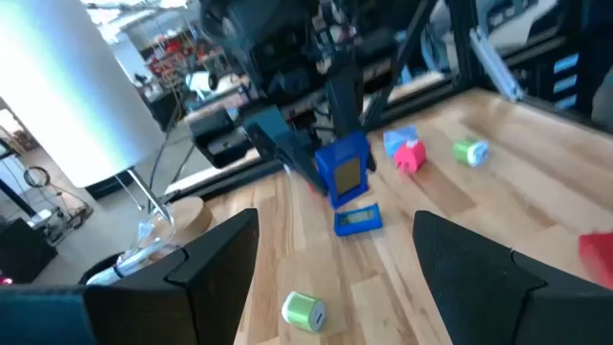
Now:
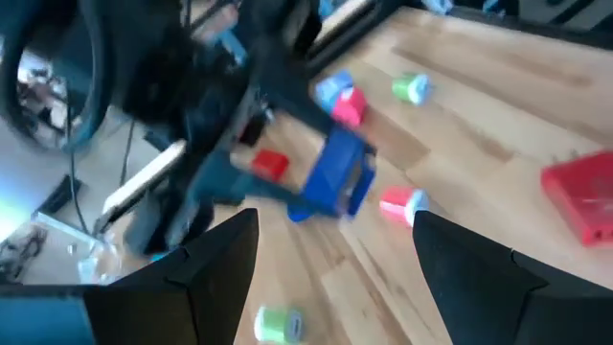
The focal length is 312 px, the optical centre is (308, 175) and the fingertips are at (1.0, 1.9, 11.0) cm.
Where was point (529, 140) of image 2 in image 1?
[574, 214]
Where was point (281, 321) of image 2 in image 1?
[307, 308]
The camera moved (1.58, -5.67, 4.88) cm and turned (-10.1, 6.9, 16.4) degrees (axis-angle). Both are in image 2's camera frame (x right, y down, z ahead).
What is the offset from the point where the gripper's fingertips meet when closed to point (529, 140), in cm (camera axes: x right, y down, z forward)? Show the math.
Same point in image 1: (574, 214)
Lens distortion: small
Without the rotation = (574, 214) rotated by (10.1, -6.9, -16.4) degrees = (511, 93)
Disparity in y = 93 − 140 = -47 px
Pixels from centre = 93 − 175 = -82 px
Depth = (focal length × move down − pixels from centre × move ahead) ÷ disparity = (312 × (-5.67) − (-82) × 4.88) ÷ (-47) = (-1769.04 − (-400.16)) ÷ (-47) = -1368.88 ÷ (-47) = 29.1 cm
Right of the camera ≈ 20.9 cm
Down from the camera ≈ -3.3 cm
Offset = (right, down, depth) − fingertips = (20.9, -3.3, 29.1) − (1.0, 1.9, 11.0) = (19.9, -5.2, 18.1) cm
Is that point where the fingertips would close? no
